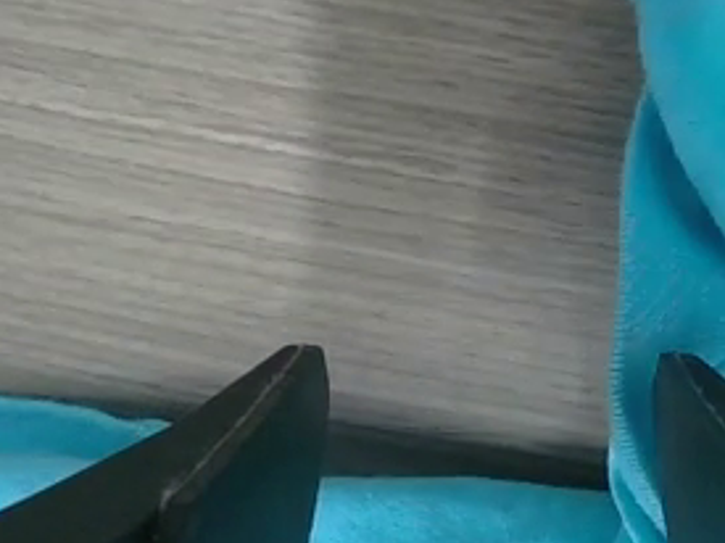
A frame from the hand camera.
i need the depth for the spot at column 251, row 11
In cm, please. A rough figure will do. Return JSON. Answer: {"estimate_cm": 18}
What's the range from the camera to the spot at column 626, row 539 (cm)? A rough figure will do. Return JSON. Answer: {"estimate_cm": 17}
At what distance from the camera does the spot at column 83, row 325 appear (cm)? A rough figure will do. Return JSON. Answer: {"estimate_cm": 21}
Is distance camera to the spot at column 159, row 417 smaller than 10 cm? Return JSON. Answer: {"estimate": false}
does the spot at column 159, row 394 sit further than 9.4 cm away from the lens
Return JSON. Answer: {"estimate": true}
